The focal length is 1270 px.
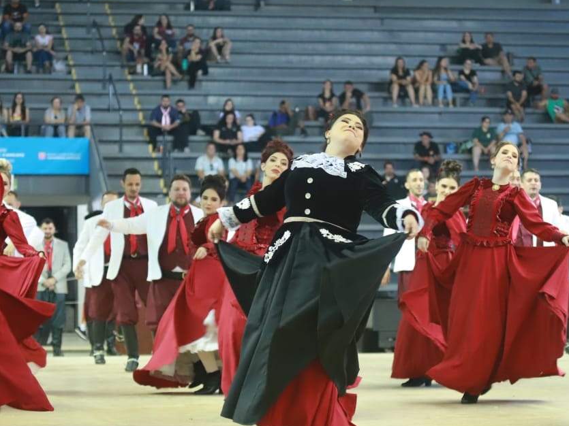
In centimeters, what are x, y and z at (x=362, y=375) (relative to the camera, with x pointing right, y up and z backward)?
(64, -133, -1040)

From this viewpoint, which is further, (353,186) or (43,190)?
(43,190)

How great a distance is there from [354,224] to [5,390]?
1.79 meters

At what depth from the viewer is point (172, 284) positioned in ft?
33.8

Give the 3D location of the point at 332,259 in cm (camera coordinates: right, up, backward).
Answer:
(21, -20, -552)

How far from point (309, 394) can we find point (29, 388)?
1.39 m

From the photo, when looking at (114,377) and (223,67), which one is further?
(223,67)

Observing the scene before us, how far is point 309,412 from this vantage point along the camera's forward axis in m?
5.45

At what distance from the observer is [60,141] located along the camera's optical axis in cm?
1812

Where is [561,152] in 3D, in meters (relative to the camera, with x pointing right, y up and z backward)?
(4.82, 1.06, -21.99)

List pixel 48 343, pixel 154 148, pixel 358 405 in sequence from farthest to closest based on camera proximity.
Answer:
pixel 154 148 → pixel 48 343 → pixel 358 405

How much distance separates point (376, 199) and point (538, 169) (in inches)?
641

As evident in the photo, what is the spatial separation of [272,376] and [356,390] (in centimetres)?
349

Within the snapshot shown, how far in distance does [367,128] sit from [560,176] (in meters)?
15.9

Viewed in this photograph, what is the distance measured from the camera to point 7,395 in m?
5.88

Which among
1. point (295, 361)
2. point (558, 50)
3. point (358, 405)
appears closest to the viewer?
point (295, 361)

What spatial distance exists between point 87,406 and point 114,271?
351 centimetres

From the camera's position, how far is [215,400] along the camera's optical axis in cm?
807

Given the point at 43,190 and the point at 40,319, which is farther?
the point at 43,190

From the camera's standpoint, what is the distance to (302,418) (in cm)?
544

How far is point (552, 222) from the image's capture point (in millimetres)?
11834

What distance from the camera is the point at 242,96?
860 inches

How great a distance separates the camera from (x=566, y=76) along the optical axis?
937 inches
